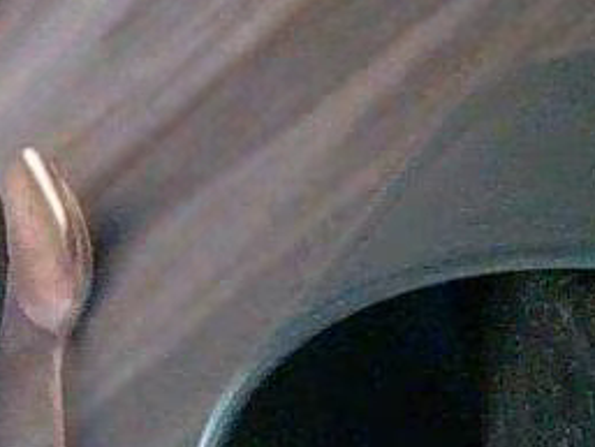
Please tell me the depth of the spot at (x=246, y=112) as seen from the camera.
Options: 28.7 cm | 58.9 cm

28.7 cm

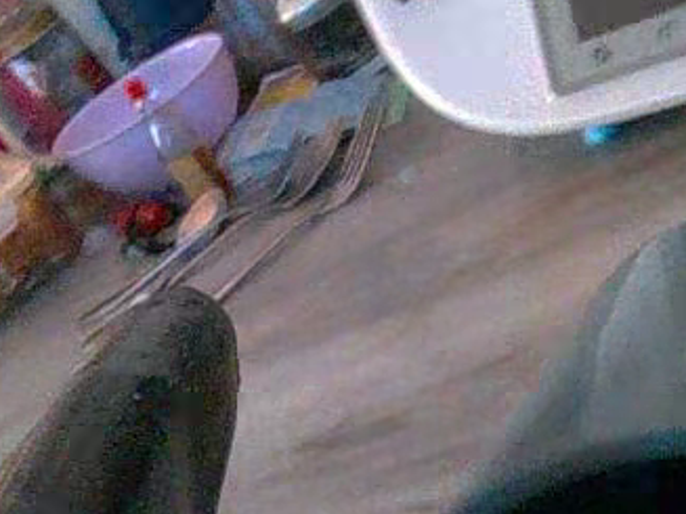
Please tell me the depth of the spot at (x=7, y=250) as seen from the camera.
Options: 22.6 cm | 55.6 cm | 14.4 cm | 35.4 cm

55.6 cm

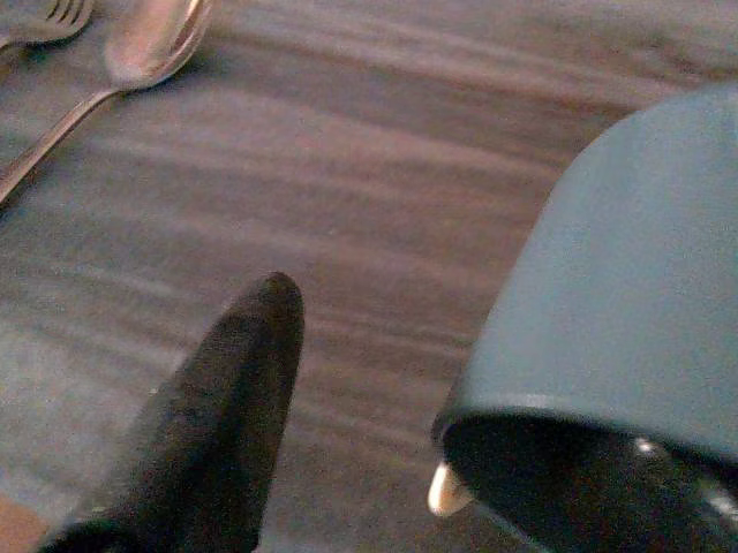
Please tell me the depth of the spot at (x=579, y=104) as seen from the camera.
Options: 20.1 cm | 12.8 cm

20.1 cm

